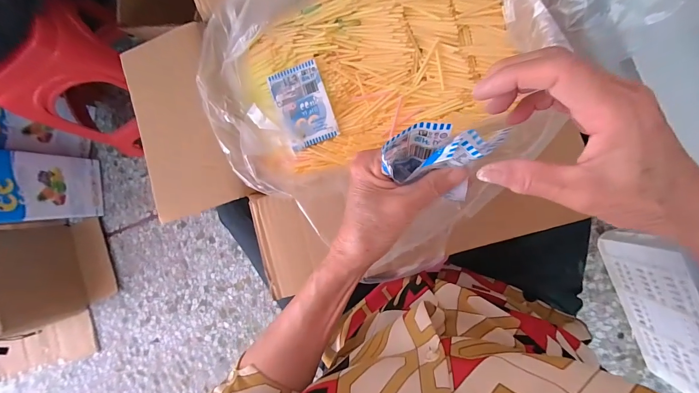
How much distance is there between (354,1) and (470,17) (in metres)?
0.152

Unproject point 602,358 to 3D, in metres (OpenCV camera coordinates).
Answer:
(0.766, 0.488, 0.948)

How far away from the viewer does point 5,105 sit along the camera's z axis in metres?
0.830

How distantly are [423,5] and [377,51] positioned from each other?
81 mm

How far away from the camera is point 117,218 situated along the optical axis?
4.021ft

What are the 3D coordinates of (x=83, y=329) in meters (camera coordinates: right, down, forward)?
(-1.108, 0.552, 1.307)

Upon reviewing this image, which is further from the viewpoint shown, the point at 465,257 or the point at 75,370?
the point at 75,370

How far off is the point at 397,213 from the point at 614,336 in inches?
43.89

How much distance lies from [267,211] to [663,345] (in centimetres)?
108.8

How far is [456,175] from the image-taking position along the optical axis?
236 millimetres

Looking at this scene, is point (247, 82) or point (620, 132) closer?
point (620, 132)

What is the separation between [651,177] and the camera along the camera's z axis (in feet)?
0.529

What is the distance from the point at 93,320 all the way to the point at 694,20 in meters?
1.738

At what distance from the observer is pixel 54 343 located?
4.105ft

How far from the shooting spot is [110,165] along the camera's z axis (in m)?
1.211

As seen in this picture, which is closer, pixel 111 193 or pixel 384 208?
pixel 384 208

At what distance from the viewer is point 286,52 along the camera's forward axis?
434 millimetres

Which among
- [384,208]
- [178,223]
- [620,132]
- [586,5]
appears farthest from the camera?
[178,223]

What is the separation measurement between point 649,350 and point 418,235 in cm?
102.9

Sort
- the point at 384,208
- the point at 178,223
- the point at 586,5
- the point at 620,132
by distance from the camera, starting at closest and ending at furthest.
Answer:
the point at 620,132, the point at 384,208, the point at 586,5, the point at 178,223

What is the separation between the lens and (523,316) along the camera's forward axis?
0.339 metres

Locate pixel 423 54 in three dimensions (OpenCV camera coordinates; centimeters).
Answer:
(9.9, -19.0, 41.8)

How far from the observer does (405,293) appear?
0.344m
